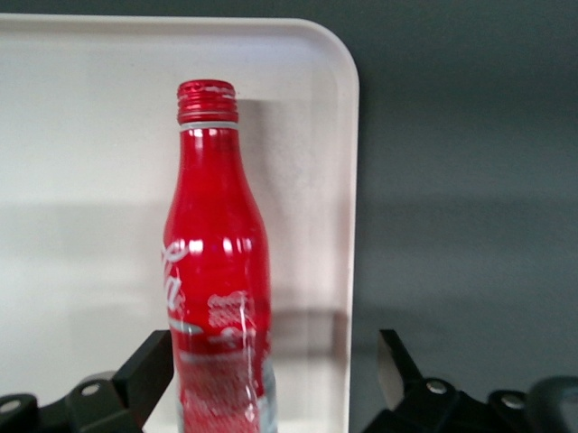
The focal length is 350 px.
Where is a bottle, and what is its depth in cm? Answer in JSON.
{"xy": [215, 250], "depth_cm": 13.8}
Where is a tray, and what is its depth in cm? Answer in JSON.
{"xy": [88, 148], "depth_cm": 19.3}
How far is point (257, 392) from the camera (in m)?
0.15
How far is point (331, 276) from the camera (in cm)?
20.6
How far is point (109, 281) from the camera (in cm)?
20.2
